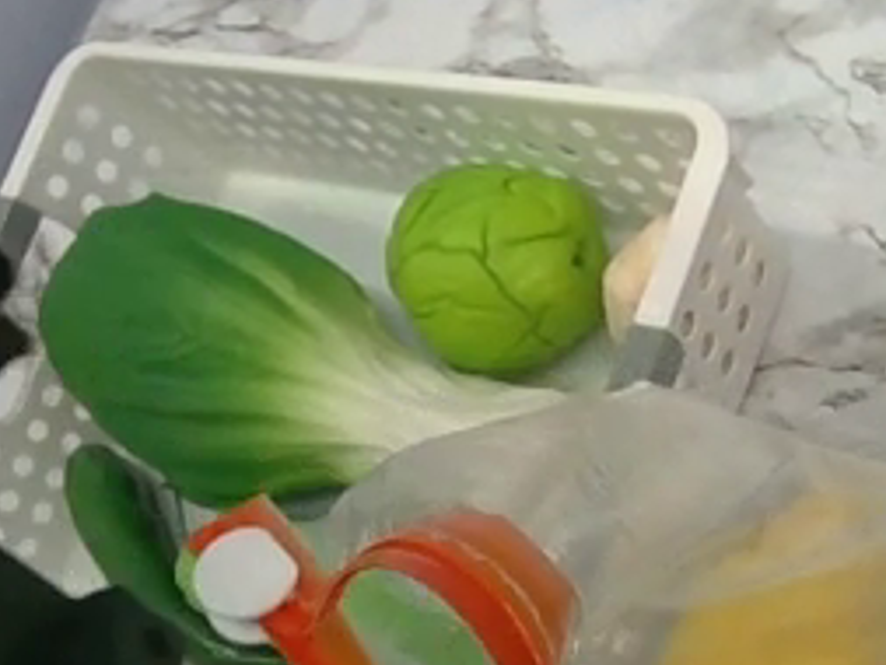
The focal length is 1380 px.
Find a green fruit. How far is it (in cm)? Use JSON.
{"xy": [499, 253], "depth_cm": 41.5}
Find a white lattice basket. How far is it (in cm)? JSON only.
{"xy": [309, 148], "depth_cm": 51.6}
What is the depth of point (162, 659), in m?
0.263
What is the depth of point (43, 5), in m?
0.693
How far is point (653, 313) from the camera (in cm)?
35.5
